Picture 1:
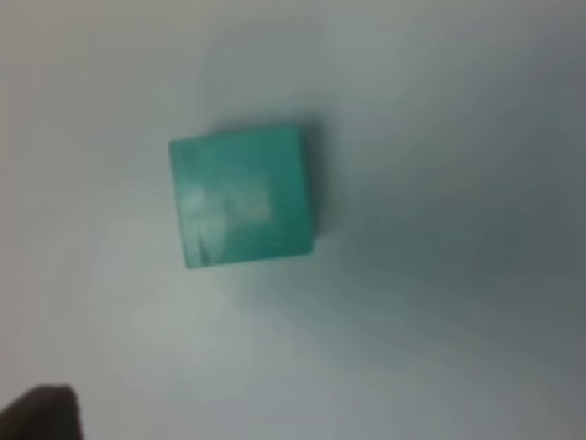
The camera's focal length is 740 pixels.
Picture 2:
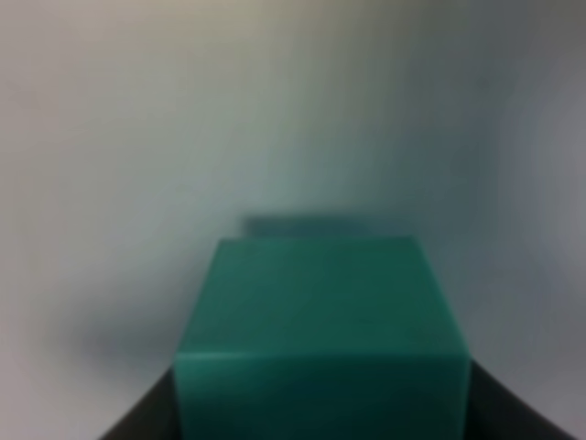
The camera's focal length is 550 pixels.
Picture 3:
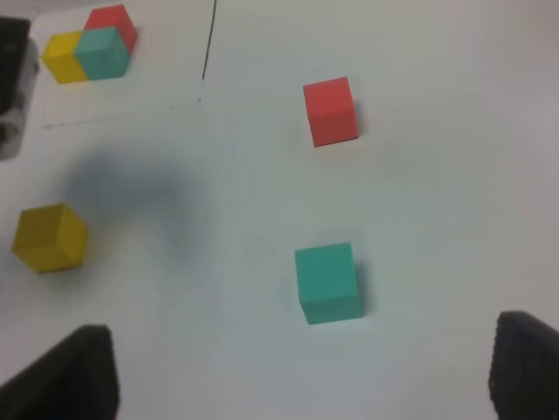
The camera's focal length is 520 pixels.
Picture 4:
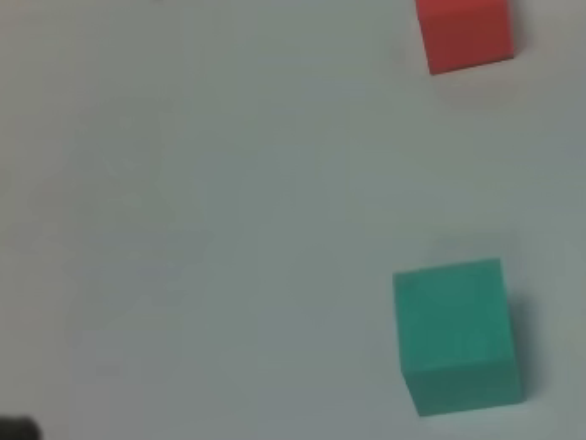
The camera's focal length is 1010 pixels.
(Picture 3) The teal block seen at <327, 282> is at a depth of 0.349 metres.
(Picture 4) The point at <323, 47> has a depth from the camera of 0.497 metres.
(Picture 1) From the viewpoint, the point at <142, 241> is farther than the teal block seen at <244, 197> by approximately 0.035 metres.
